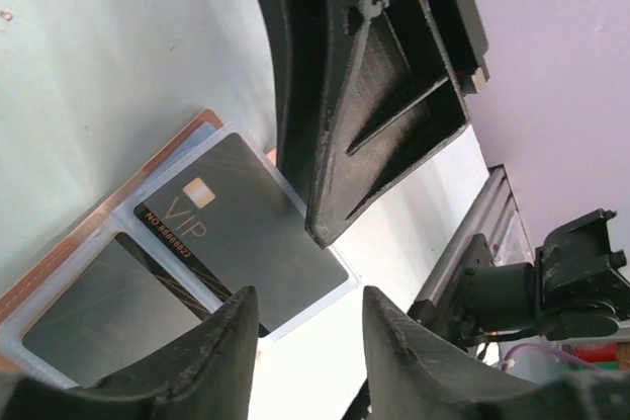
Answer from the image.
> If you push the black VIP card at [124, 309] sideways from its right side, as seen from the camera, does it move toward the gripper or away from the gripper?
away from the gripper
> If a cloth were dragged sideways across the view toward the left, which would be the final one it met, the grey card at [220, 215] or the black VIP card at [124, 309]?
the black VIP card
